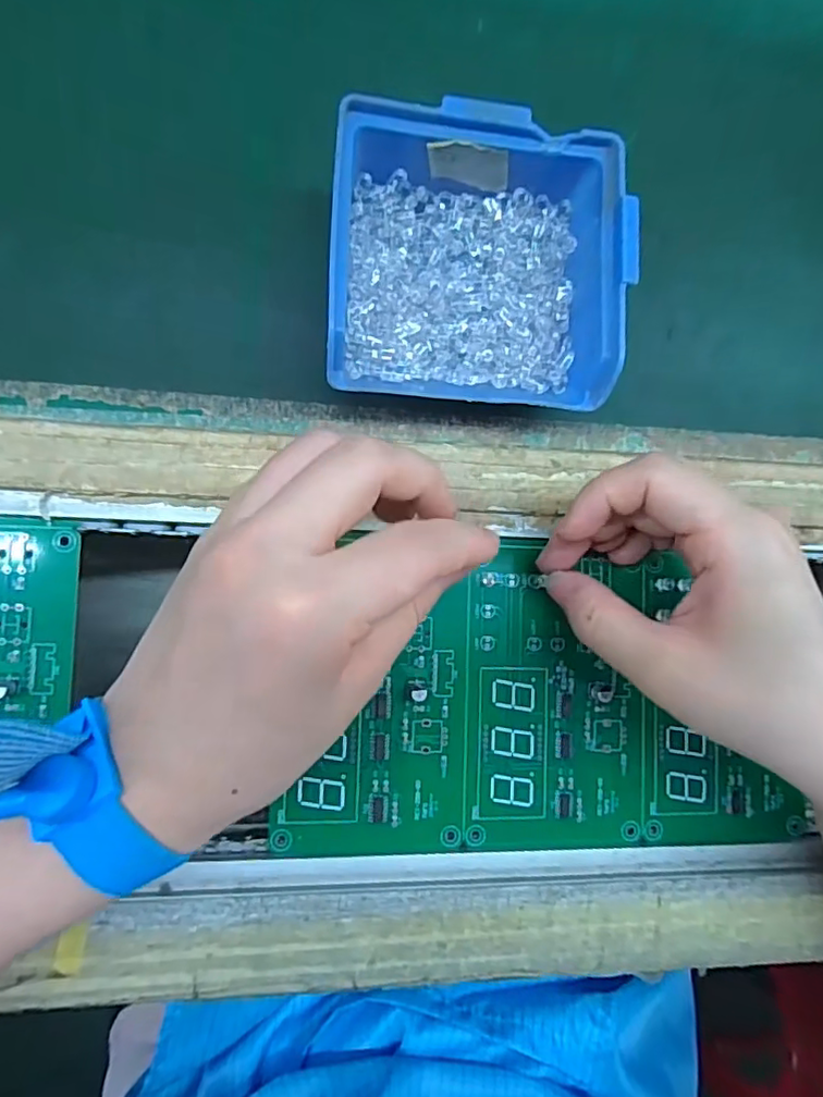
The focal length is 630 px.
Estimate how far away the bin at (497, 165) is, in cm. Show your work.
Edges: (483, 100), (483, 403)
Physical size ≈ 11.4 cm
Apparent size = 403 − 100 = 303 px
Distance from the camera = focal length × physical size ÷ apparent size = 630 × 11.4 ÷ 303 = 23.7 cm
